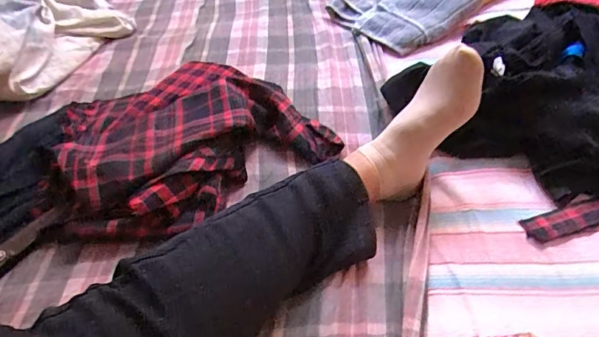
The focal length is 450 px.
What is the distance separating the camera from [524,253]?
510 mm

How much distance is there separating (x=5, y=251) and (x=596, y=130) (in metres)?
0.727

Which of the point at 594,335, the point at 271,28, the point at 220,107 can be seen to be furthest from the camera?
the point at 271,28

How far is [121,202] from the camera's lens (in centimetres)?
53.7

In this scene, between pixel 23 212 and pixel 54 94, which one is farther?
pixel 54 94

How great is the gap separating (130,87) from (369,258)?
19.37 inches

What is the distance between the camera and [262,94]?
643 millimetres

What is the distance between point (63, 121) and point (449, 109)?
523 mm

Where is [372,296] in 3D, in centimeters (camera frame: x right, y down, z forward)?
(7.6, 13.4, 48.8)

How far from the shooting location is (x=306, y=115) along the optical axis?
0.681 metres

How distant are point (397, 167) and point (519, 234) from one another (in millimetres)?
152

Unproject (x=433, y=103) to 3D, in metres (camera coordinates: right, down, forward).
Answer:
(0.154, -0.075, 0.526)

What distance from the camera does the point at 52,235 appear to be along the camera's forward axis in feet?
1.773

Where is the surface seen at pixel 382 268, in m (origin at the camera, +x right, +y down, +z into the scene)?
(0.090, 0.109, 0.503)

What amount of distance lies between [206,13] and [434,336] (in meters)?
0.751

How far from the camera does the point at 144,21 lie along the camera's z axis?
0.907 m

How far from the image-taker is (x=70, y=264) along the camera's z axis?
52.7 centimetres

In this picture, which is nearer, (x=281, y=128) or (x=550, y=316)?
(x=550, y=316)

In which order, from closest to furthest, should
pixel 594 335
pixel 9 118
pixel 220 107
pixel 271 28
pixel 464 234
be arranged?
1. pixel 594 335
2. pixel 464 234
3. pixel 220 107
4. pixel 9 118
5. pixel 271 28

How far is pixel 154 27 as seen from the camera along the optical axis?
87.8cm

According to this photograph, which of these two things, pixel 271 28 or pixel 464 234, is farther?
pixel 271 28

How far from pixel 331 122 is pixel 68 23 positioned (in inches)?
20.19

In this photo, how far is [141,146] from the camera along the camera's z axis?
0.578 metres
